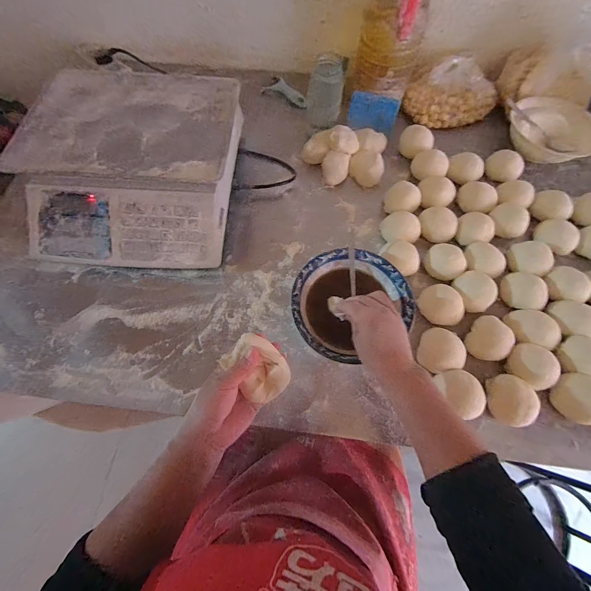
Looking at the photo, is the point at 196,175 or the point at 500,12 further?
the point at 500,12

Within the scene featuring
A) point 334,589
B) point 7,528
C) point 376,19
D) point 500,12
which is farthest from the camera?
point 7,528

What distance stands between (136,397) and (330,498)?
337mm

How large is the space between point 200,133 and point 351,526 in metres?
0.663

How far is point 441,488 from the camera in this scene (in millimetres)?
288

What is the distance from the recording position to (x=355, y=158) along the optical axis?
55.0cm

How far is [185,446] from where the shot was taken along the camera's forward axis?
289mm

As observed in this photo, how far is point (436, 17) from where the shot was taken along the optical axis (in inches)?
22.09

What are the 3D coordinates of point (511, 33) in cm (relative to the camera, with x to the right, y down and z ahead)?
(45.6, -55.1, 58.2)

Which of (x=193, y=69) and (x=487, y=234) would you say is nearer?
(x=487, y=234)

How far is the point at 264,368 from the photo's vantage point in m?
0.336

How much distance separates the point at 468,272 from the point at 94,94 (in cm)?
72.3

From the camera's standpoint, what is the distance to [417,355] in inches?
16.31

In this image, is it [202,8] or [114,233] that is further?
[202,8]

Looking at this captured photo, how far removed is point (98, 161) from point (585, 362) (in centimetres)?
77.7

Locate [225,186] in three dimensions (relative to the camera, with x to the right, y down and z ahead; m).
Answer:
(-0.117, -0.182, 0.460)

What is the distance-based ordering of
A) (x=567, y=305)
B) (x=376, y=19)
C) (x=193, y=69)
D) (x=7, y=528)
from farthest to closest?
(x=7, y=528), (x=193, y=69), (x=376, y=19), (x=567, y=305)

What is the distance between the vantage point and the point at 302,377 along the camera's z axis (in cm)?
40.9

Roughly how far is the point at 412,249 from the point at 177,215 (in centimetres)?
38.8

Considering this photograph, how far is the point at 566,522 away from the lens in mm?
982

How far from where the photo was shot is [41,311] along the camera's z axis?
1.450 ft

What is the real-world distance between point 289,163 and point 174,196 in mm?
254

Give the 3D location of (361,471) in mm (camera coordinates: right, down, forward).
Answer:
(122, 327, 513)
